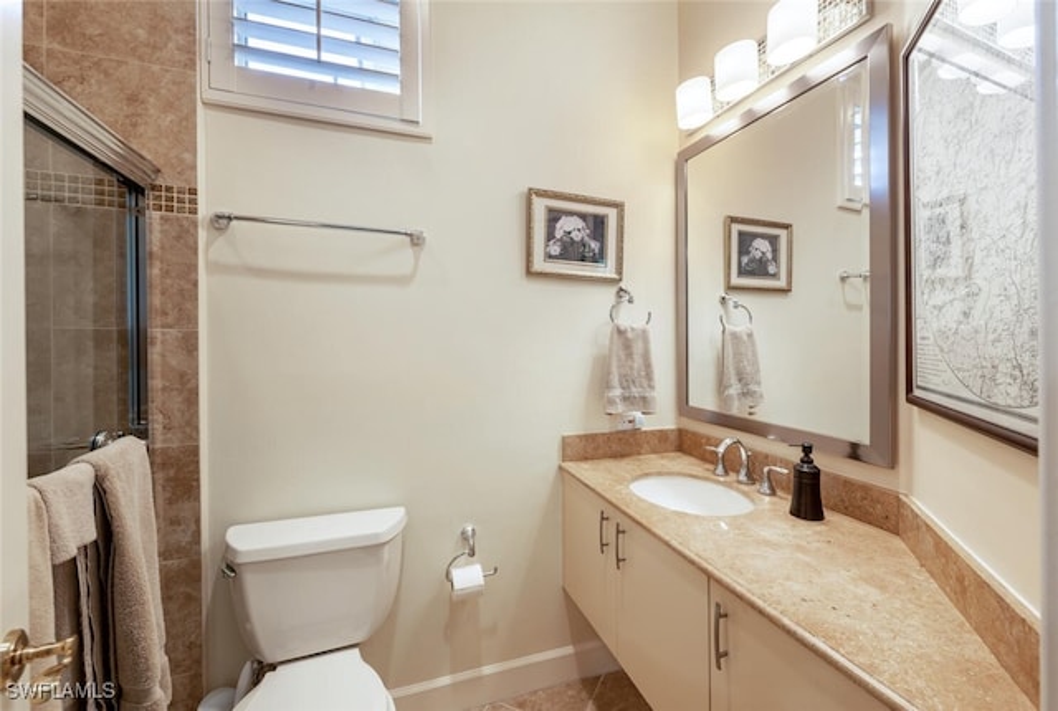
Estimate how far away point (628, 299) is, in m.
1.77
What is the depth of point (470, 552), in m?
1.56
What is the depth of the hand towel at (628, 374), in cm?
169.8
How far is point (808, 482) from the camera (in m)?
1.17
